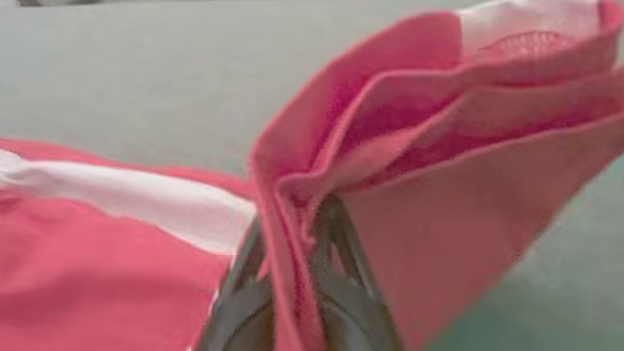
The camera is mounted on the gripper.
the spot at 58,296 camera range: 7.3 inches
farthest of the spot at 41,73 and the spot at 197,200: The spot at 41,73
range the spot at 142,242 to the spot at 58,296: 1.3 inches
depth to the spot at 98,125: 11.9 inches
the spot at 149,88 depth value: 12.6 inches
